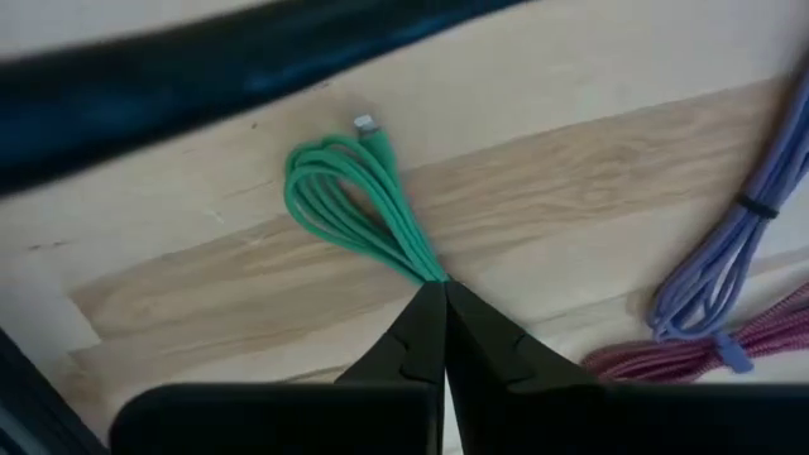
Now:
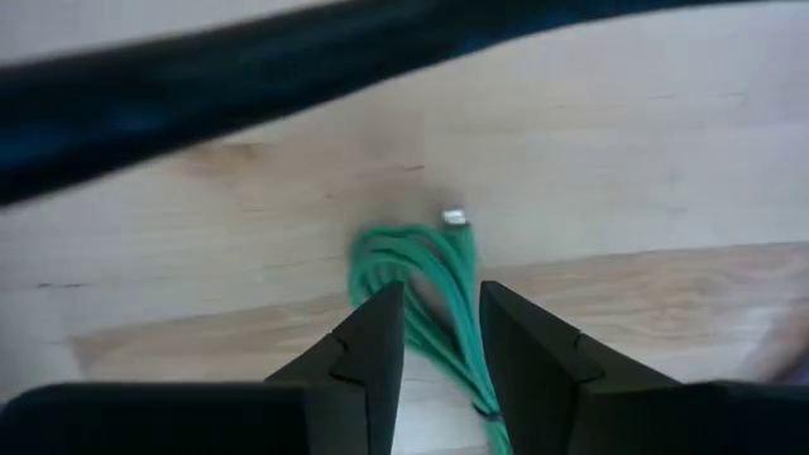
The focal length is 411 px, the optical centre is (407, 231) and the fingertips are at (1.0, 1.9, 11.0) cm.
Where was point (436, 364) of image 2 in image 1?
[380, 258]
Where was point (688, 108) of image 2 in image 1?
out of view
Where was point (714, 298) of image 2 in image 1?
[635, 164]
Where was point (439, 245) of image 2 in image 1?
[356, 151]
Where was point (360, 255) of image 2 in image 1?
[290, 172]
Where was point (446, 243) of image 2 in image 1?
[363, 148]
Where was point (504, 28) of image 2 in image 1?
out of view
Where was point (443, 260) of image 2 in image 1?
[361, 163]
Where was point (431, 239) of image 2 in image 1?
[348, 146]
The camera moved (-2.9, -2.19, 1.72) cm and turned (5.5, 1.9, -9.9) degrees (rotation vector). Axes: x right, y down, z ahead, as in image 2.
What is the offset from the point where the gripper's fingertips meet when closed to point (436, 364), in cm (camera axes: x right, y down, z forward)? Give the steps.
Match in image 1: (380, 258)
Lens distortion: small
Corrected for the turn = (380, 258) rotated by (-5.5, -1.9, 9.9) degrees = (358, 292)
Shift in x = 358 - 436 = -78 px
Pixels from centre = 358 - 407 = -49 px
Depth = (focal length × move right - pixels from centre × move ahead) / shift = (411 × (-2.9) - (-49) × 1.72) / (-78) = (-1191.9 - (-84.28)) / (-78) = -1107.62 / (-78) = 14.2 cm
Right of the camera = (x - centre x) × depth / focal length = (436 - 407) × 14.2 / 411 = 1.0 cm
Down from the camera = (y - centre y) × depth / focal length = (364 - 231) × 14.2 / 411 = 4.6 cm
From the fingertips = (right, down, depth) - fingertips = (1.0, 4.6, 14.2) - (1.0, 1.9, 11.0) = (0.0, 2.7, 3.2) cm
Is that point where the fingertips would close? no
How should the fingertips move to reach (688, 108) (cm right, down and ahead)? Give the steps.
Match in image 1: out of view, so can't triangulate
Estimated depth ≈ 12.8 cm
Right of the camera ≈ 8.9 cm
Down from the camera ≈ -3.9 cm
From the fingertips = (right, down, depth) - fingertips = (8.9, -3.9, 12.8) - (1.0, 1.9, 11.0) = (7.9, -5.8, 1.8) cm
Is that point where the fingertips would close? no
